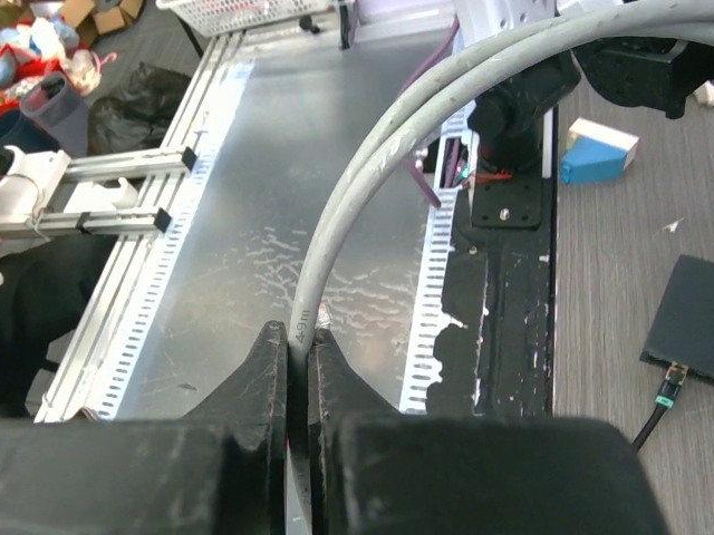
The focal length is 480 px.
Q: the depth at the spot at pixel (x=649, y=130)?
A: 54.1 cm.
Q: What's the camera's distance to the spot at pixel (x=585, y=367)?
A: 44.3 cm.
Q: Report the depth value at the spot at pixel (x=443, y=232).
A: 54.7 cm.
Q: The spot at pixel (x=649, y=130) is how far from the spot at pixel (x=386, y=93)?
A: 32.1 cm.
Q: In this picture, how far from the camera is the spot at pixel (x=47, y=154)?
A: 77.9 cm.
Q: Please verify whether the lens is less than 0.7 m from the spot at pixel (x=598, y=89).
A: Yes.
